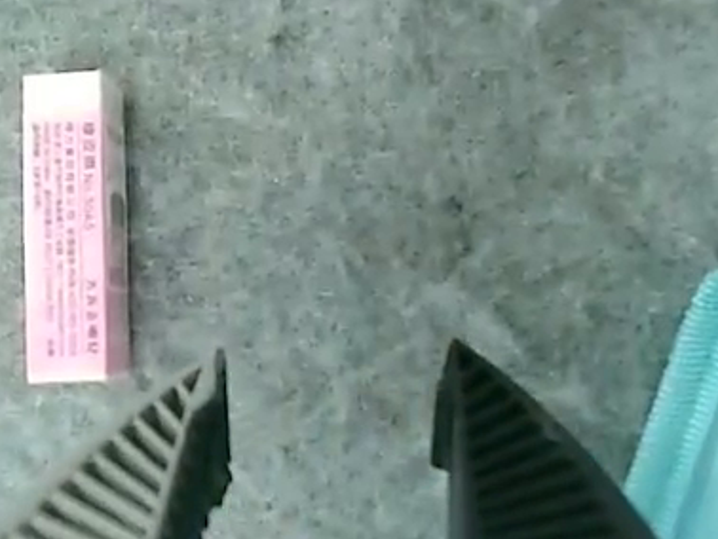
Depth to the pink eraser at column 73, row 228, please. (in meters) I'd say 0.164 m.
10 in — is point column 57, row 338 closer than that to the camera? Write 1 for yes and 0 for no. 1
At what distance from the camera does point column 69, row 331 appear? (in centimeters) Roughly 16.3 cm from the viewpoint.
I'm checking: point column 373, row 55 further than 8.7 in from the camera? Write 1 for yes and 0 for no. 0
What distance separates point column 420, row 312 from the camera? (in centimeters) That's 16.6 cm.
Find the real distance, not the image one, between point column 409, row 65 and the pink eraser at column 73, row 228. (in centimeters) The distance is about 7.3 cm.
